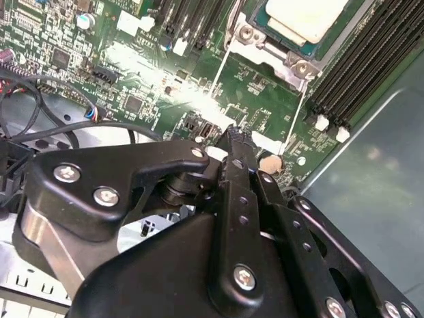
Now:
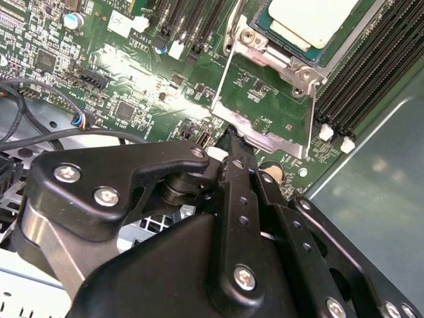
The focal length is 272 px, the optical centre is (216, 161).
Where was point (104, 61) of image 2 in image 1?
[113, 58]
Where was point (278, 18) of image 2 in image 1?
[274, 15]
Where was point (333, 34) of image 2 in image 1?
[327, 29]
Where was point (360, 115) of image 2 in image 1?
[355, 106]
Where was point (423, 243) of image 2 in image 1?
[419, 229]
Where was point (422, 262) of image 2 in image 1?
[418, 247]
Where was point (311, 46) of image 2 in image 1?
[307, 41]
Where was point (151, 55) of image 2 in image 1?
[157, 51]
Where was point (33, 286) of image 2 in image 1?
hidden
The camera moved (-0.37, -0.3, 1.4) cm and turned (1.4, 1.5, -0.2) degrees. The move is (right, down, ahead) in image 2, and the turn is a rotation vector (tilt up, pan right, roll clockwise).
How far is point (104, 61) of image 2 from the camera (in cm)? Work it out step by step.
In image 1: (113, 58)
Lens distortion: small
Without the rotation = (113, 58) rotated by (-1.4, -1.5, 0.2) degrees = (106, 64)
Shift in y = 64 - 61 = 3 px, too small to triangulate
Depth by eye ~ 17.8 cm
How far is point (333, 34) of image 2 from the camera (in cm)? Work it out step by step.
In image 1: (327, 29)
Lens distortion: small
Without the rotation = (327, 29) rotated by (-1.4, -1.5, 0.2) degrees = (318, 39)
Shift in x = 318 - 333 = -15 px
Pixels from centre = 318 - 216 = 102 px
Depth = (focal length * move right - pixels from centre * move ahead) / shift = (272 * (-0.37) - 102 * 1.4) / (-15) = (-100.64 - 142.8) / (-15) = -243.44 / (-15) = 16.2 cm
